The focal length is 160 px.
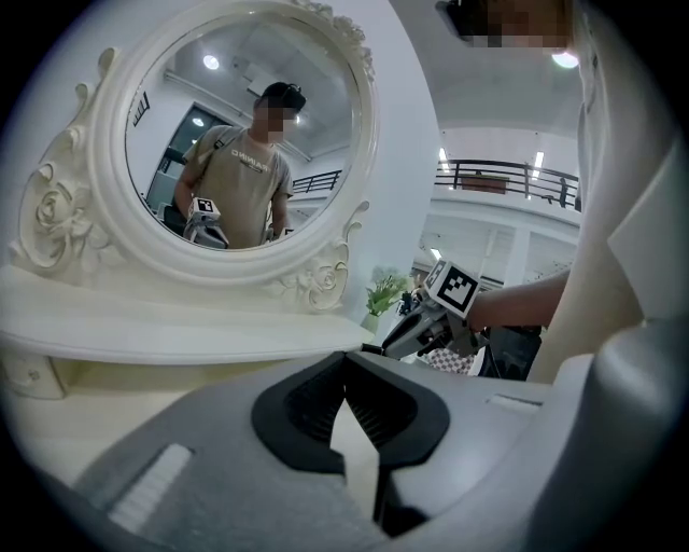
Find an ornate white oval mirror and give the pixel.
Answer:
(249, 141)

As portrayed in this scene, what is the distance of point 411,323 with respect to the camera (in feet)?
0.928

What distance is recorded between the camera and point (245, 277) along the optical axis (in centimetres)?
24.8

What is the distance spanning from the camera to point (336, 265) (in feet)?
1.358

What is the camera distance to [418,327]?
0.250 metres

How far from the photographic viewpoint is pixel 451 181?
2.612 m

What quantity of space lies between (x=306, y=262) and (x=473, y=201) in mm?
3101

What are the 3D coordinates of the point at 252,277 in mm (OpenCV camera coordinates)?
(-157, 7, 257)

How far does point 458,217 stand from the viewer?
239.4 cm

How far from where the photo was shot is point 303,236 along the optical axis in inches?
12.52

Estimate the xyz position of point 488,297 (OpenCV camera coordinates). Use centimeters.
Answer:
(23.7, 3.9, 21.4)

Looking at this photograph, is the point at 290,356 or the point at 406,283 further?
the point at 406,283

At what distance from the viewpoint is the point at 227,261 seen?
0.725 feet

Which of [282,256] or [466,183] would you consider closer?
[282,256]

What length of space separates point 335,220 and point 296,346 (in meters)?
0.273

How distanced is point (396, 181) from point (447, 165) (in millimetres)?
3525

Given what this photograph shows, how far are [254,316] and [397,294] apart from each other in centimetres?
39.6

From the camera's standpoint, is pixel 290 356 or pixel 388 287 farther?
pixel 388 287
